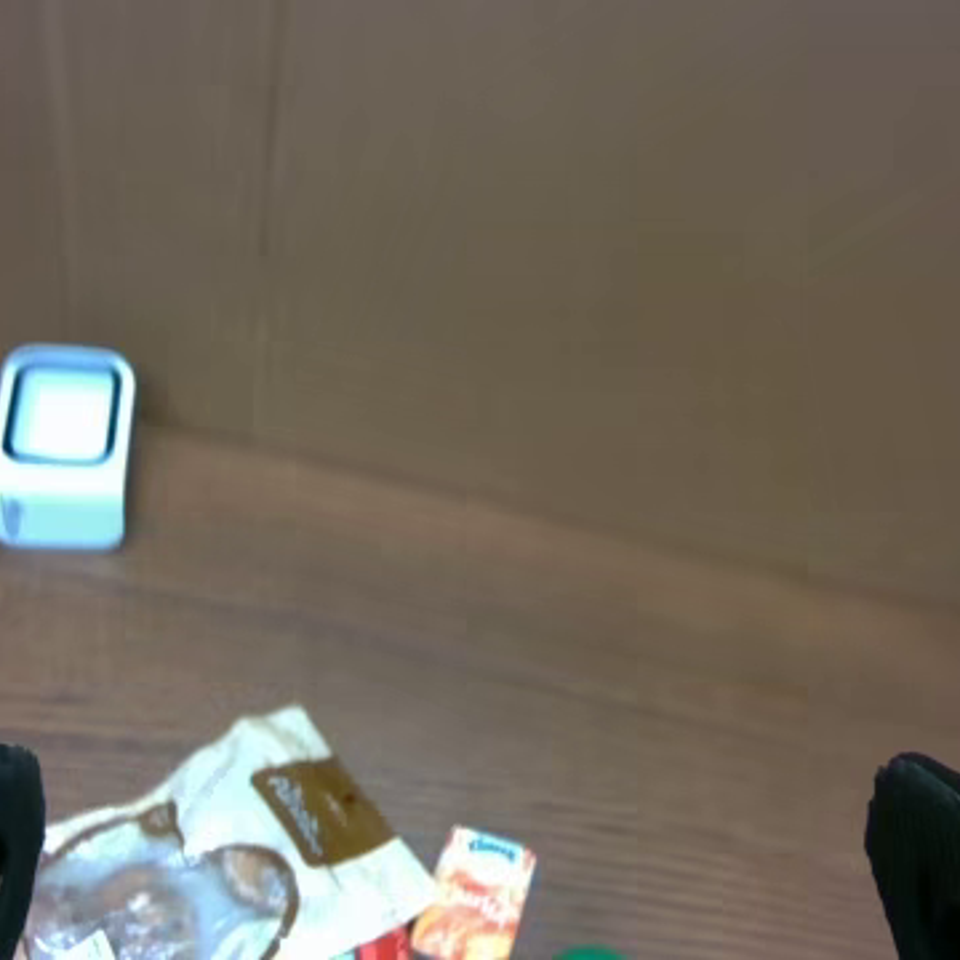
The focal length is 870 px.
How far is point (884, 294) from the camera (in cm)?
56.7
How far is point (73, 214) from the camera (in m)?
0.604
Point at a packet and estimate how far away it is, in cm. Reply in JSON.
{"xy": [470, 921], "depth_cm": 46.9}
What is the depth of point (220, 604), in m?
0.609
